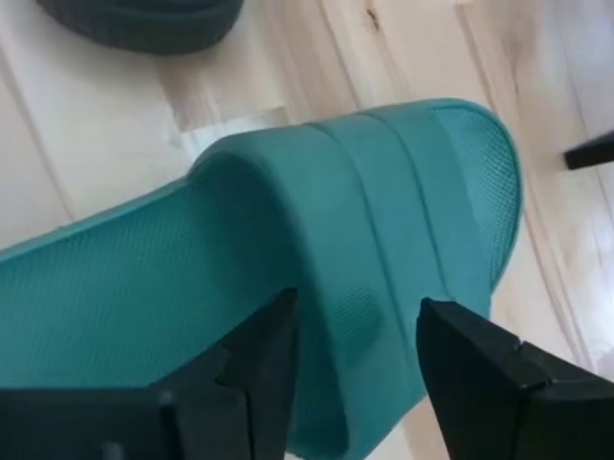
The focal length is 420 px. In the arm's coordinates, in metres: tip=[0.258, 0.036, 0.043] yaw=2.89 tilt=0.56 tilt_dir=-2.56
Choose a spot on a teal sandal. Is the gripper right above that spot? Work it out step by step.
Teal sandal: pixel (330, 243)
Spot straight below the gripper: (358, 301)
Offset right in the image: about -0.010 m
Offset up in the image: about 0.015 m
Image right, in the arm's axes = (cos(yaw), sin(yaw)) = (cos(2.89), sin(2.89)) = (-0.969, 0.249)
Image up, in the arm's axes = (-sin(yaw), cos(yaw)) = (-0.249, -0.969)
Move = offset right * image right + offset up * image up = -0.010 * (-0.969, 0.249) + 0.015 * (-0.249, -0.969) = (0.006, -0.017) m
Goal = tip + move = (0.258, 0.036) + (0.006, -0.017) = (0.264, 0.019) m
Distance to move = sqrt(0.006^2 + (-0.017)^2) = 0.018 m
Lined up (within 0.02 m)? 0.018 < 0.02, so yes
